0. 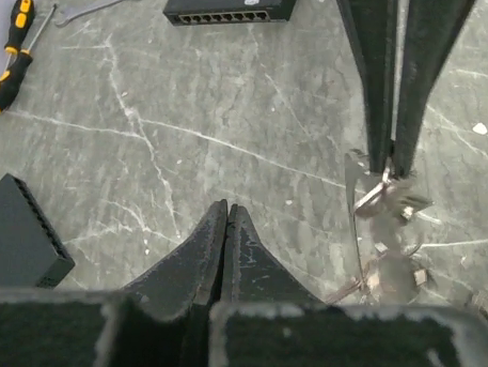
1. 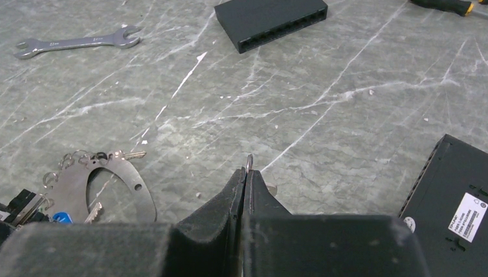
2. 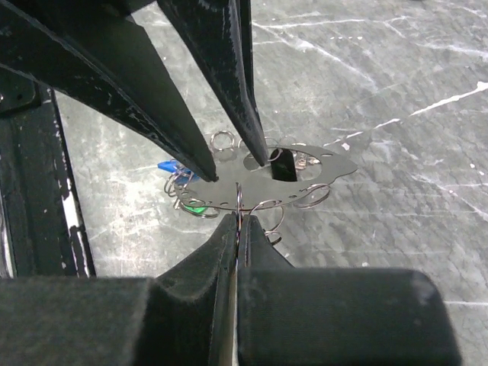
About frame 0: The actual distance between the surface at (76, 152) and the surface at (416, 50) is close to 49 centimeters.
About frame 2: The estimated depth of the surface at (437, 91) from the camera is 33 centimeters.
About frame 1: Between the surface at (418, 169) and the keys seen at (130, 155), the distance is 36 centimeters.
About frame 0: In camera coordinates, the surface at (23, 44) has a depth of 69 centimeters.
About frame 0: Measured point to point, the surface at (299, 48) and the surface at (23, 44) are 46 centimeters apart.
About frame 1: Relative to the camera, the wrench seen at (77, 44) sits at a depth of 50 centimeters.
